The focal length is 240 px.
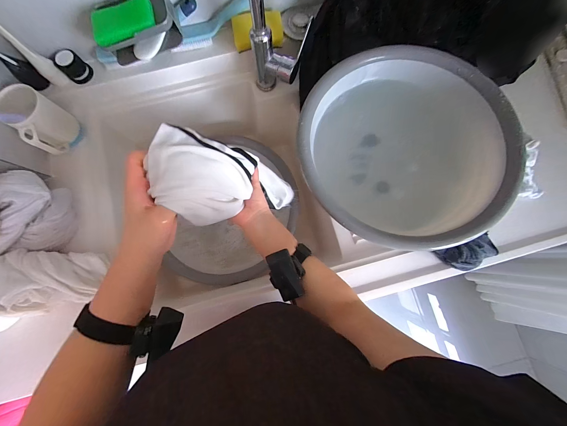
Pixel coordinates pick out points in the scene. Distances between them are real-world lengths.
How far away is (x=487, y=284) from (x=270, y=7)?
4.835ft

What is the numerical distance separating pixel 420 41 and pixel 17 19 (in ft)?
2.444

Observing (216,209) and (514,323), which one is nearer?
(216,209)

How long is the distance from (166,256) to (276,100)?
1.509 ft

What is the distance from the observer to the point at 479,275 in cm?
121.1

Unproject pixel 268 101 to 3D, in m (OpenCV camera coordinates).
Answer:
(-0.036, -0.272, 0.581)

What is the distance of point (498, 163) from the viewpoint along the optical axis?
1.356 ft

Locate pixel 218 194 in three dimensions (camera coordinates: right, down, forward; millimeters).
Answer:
(-89, -25, 328)

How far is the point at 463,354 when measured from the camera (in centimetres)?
177.9

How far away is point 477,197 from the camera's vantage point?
0.423m

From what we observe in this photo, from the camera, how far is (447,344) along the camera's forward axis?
217.9 centimetres

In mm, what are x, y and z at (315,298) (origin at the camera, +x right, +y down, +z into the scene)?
(45, 122, 340)

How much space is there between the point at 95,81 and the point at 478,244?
0.845 metres

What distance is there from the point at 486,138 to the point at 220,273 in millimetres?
665

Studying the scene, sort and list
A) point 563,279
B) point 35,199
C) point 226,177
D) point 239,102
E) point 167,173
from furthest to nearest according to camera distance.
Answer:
point 563,279, point 239,102, point 35,199, point 226,177, point 167,173

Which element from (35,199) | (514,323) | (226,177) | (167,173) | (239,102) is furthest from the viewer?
(514,323)

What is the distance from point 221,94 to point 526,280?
132.5cm

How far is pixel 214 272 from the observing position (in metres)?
0.662

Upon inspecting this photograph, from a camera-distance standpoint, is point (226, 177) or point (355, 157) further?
point (355, 157)

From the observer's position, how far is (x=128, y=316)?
275 mm

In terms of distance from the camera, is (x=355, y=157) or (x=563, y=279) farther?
(x=563, y=279)

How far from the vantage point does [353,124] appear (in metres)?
0.509

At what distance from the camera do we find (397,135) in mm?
499
